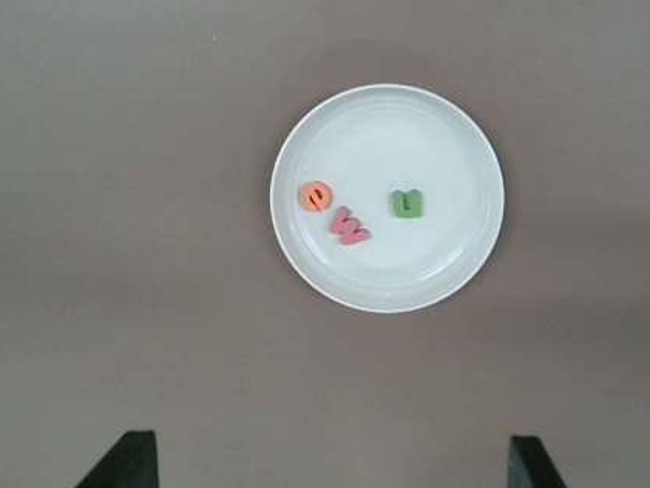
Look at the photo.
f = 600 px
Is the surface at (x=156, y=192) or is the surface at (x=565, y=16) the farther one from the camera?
the surface at (x=156, y=192)
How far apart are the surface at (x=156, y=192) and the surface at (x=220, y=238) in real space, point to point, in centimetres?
7.0 cm
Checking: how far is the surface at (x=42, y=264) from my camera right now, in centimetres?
58.7 cm
